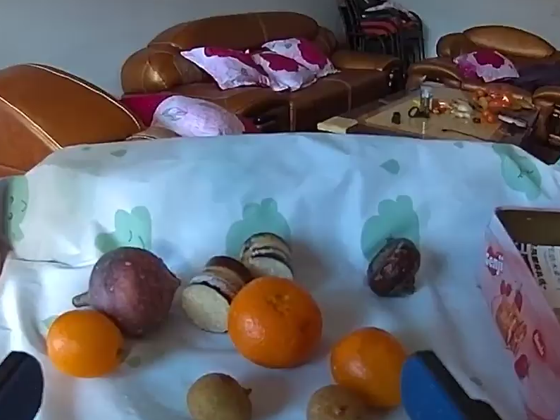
(1) After turning this image a quarter turn clockwise, is the wrinkled dark fruit @ (391, 276) below or above the orange @ (273, 317)?
Solution: below
(2) If this photo were printed on thin paper, held up to a light and viewed from the back, on which side would the wrinkled dark fruit @ (391, 276) be: left or right?
Solution: left
